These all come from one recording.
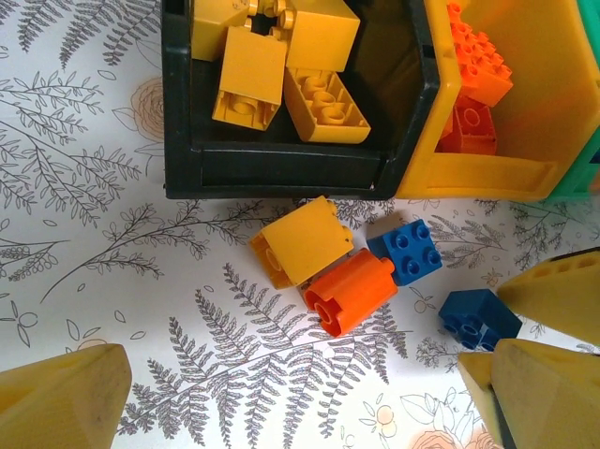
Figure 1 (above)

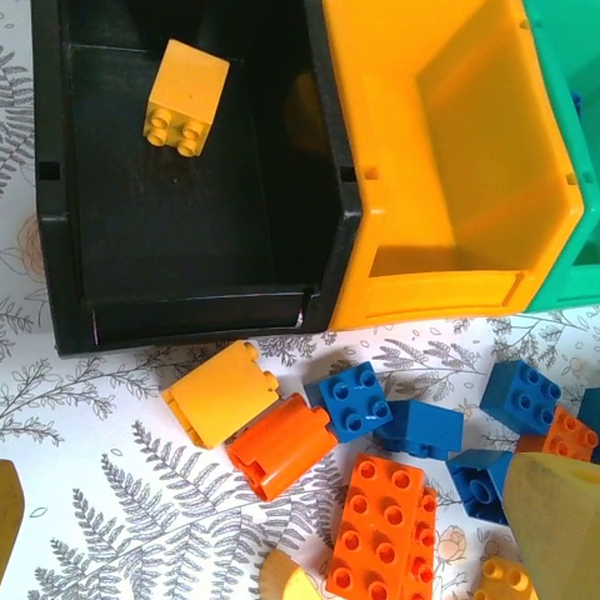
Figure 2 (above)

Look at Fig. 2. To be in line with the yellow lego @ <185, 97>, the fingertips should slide 3.5 centimetres left.
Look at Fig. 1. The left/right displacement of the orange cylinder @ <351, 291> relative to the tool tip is 2.2 centimetres right.
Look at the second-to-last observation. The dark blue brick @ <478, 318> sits 15.0 centimetres from the gripper's fingertips.
